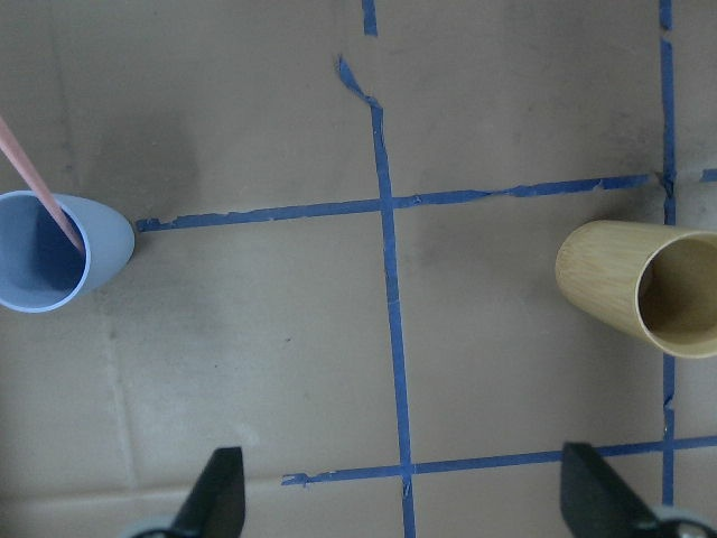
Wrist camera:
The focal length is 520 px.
Which direction along each gripper axis, and how far, to get the fingertips on the cup near (49, 252)?
Approximately 25.2 cm left, 4.9 cm up and 24.4 cm forward.
